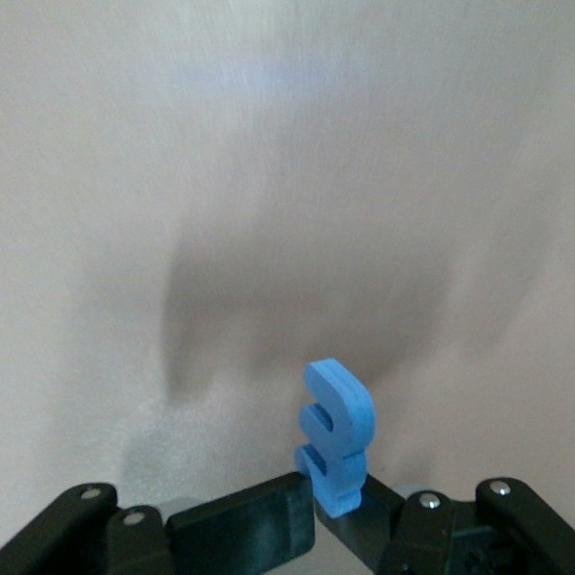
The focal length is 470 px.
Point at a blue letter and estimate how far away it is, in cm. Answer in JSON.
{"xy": [339, 437], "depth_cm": 12.4}
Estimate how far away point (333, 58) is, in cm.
15.5
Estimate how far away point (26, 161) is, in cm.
14.7
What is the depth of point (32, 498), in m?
0.172
